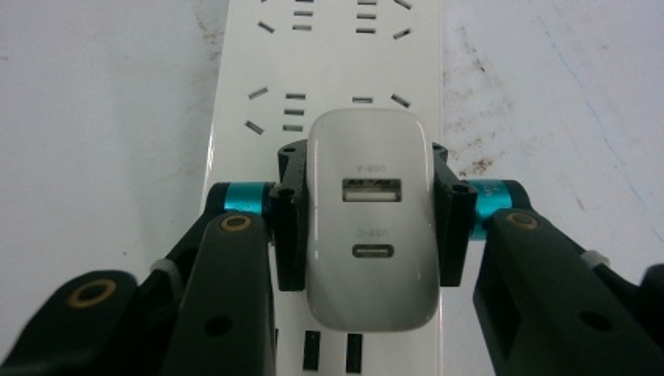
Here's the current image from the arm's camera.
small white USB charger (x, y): [371, 227]
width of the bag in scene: Not in the image.
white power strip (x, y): [329, 71]
